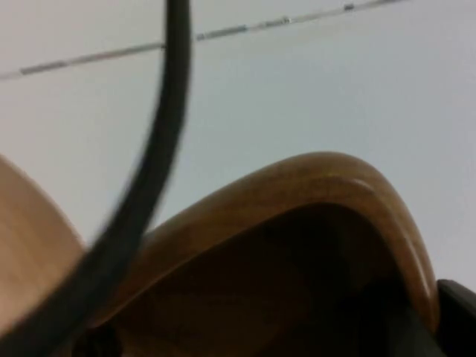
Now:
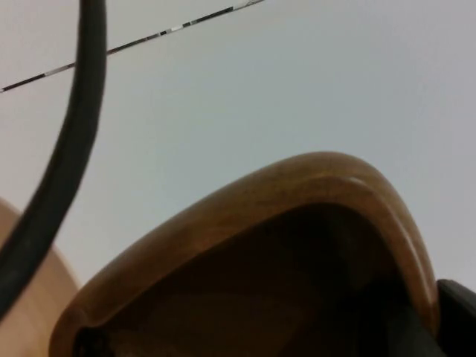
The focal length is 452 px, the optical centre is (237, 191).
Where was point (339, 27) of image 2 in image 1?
[366, 55]
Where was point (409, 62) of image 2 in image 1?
[430, 98]
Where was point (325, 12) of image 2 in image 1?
[354, 39]
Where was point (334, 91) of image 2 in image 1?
[353, 117]
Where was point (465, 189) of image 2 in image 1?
[469, 229]
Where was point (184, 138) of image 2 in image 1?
[198, 145]
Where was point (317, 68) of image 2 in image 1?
[339, 93]
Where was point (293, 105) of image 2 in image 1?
[310, 126]
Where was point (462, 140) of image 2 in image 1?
[472, 181]
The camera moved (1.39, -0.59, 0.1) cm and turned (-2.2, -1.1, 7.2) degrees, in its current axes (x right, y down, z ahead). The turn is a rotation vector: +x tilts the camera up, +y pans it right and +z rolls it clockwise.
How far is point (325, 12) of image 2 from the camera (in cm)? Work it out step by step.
In image 1: (354, 39)
Lens distortion: small
With the camera's turn undone = (354, 39) rotated by (2.2, 1.1, -7.2) degrees = (344, 4)
Parallax in x = 344 - 325 = 19 px
Pixels from centre = 344 - 237 = 107 px
Depth = (focal length × move right - pixels from centre × move ahead) / parallax = (452 × 1.39 - 107 × 0.1) / 19 = (628.28 - 10.7) / 19 = 617.58 / 19 = 32.5 cm
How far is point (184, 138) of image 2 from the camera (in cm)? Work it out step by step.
In image 1: (198, 145)
Lens distortion: small
With the camera's turn undone = (198, 145) rotated by (2.2, 1.1, -7.2) degrees = (200, 132)
Parallax in x = 200 - 184 = 16 px
Pixels from centre = 200 - 237 = -37 px
Depth = (focal length × move right - pixels from centre × move ahead) / parallax = (452 × 1.39 - (-37) × 0.1) / 16 = (628.28 - (-3.7)) / 16 = 631.98 / 16 = 39.5 cm
